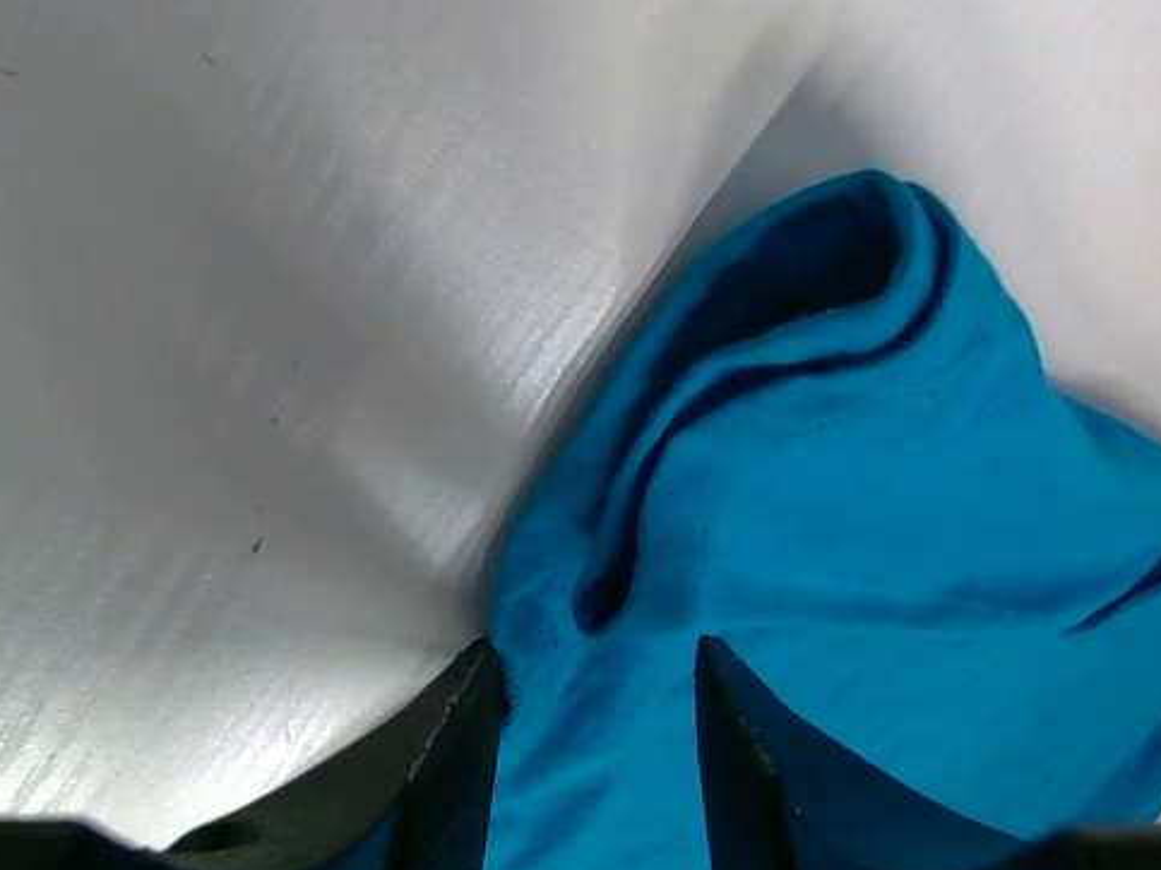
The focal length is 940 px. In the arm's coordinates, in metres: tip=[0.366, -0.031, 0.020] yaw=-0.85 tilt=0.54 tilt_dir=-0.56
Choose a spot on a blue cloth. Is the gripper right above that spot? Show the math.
Blue cloth: pixel (864, 486)
Going straight down, the gripper lands at: (579, 635)
Error right in the image ~ 0.062 m
Error up in the image ~ 0.004 m
Image right, in the arm's axes = (cos(yaw), sin(yaw)) = (cos(-0.85), sin(-0.85)) = (0.660, -0.751)
Image up, in the arm's axes = (-sin(yaw), cos(yaw)) = (0.751, 0.660)
Move = error right * image right + error up * image up = 0.062 * (0.660, -0.751) + 0.004 * (0.751, 0.660) = (0.044, -0.044) m
Goal = tip + move = (0.366, -0.031) + (0.044, -0.044) = (0.410, -0.075) m
Length of the move = sqrt(0.044**2 + (-0.044)**2) = 0.062 m
Lined up (within 0.02 m)? 0.062 >= 0.02, so no
